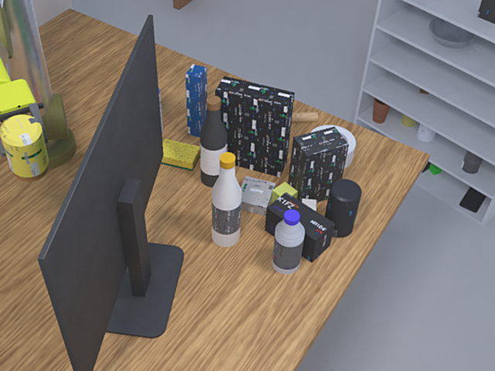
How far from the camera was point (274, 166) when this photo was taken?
4.871ft

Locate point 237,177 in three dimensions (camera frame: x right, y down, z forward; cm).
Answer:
(-2.5, -1.9, 149.9)

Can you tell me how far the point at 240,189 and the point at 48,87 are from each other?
49.4cm

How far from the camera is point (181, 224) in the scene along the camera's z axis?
139.1 cm

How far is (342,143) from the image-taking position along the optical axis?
4.445 ft

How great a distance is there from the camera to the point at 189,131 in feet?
5.21

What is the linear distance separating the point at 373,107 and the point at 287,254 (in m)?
1.39

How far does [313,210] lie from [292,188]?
0.351 feet

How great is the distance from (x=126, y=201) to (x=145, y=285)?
0.819ft

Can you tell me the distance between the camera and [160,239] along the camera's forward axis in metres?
1.36

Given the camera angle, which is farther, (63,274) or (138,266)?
(138,266)

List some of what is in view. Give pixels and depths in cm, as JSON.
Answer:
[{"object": "can", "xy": [343, 206], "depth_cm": 130.6}, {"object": "sponge", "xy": [180, 154], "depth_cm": 150.3}]

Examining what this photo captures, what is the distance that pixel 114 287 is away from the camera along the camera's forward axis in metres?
1.11

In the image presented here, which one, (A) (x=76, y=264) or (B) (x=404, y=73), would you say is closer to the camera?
(A) (x=76, y=264)

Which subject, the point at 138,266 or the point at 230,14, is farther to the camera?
the point at 230,14

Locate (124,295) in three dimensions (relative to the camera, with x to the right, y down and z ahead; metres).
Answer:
(-0.239, 0.215, 1.245)

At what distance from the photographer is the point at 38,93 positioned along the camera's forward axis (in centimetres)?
137.8

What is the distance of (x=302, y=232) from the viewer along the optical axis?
48.88 inches
